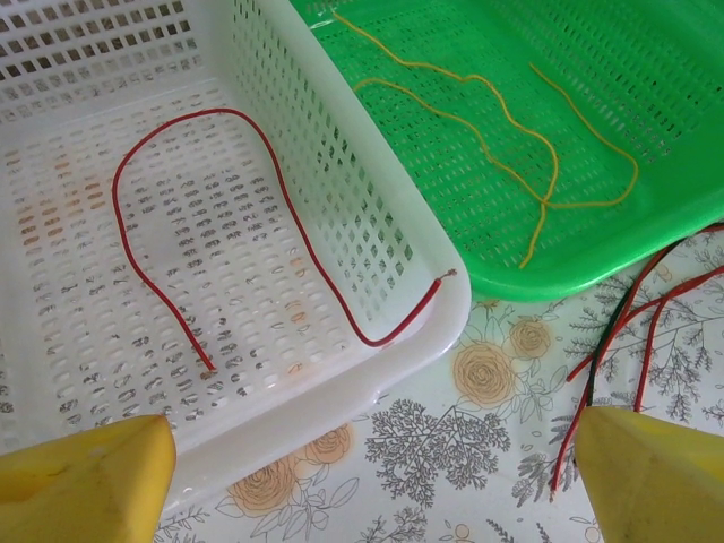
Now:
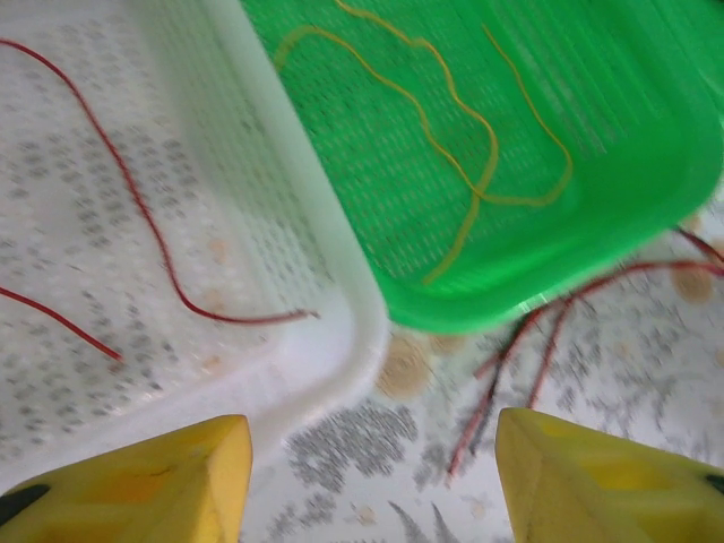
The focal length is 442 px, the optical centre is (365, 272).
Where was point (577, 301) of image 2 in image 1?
[669, 302]
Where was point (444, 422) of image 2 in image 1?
[538, 430]
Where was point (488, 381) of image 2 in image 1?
[582, 388]
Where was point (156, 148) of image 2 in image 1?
[243, 184]
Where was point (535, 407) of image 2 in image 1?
[639, 412]
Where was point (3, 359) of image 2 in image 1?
[110, 366]
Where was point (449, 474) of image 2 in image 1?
[551, 488]
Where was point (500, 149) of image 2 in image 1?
[561, 163]
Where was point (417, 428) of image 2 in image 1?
[509, 436]
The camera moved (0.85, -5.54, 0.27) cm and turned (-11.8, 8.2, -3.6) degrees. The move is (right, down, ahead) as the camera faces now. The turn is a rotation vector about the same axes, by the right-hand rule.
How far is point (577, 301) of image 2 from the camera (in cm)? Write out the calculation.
In image 1: (669, 302)
Lens distortion: small
With the camera's turn undone = (669, 302) rotated by (11.8, -8.2, 3.6) degrees = (585, 227)
Parallax in y = 227 - 301 = -74 px
Pixels from centre = 227 - 272 = -45 px
Depth = (focal length * move down - pixels from centre * move ahead) / parallax = (442 * (-5.54) - (-45) * 0.27) / (-74) = (-2448.68 - (-12.15)) / (-74) = -2436.53 / (-74) = 32.9 cm
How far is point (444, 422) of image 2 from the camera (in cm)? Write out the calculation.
In image 1: (538, 430)
Lens distortion: small
With the camera's turn undone = (538, 430) rotated by (11.8, -8.2, 3.6) degrees = (455, 336)
Parallax in y = 336 - 422 = -86 px
Pixels from centre = 336 - 272 = 64 px
Depth = (focal length * move down - pixels from centre * move ahead) / parallax = (442 * (-5.54) - 64 * 0.27) / (-86) = (-2448.68 - 17.28) / (-86) = -2465.96 / (-86) = 28.7 cm
